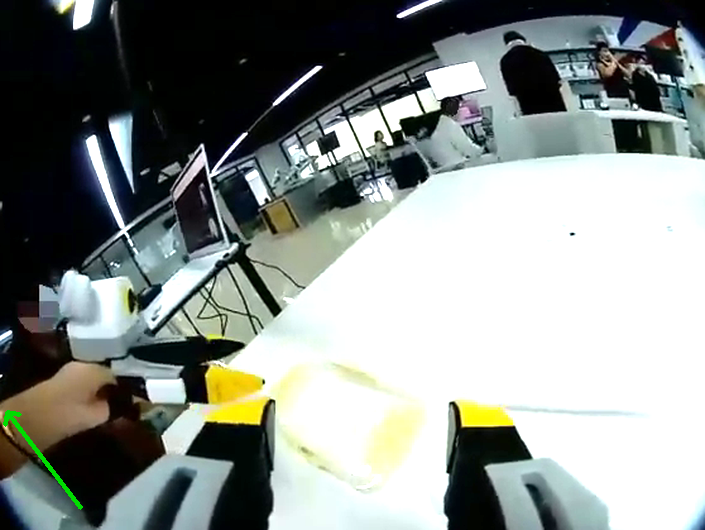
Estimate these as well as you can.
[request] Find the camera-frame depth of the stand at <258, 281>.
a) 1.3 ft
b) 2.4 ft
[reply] b
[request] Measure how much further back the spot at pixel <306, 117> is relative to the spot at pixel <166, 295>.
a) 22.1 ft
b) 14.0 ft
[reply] b
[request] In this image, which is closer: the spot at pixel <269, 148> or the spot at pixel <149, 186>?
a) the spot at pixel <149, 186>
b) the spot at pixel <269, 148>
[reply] a
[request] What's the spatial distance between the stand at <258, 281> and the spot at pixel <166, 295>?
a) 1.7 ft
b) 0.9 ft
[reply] b
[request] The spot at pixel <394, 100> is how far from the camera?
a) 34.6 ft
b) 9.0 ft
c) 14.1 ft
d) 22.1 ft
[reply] c
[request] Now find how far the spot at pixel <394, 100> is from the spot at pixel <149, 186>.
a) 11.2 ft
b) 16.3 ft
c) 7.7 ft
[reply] b
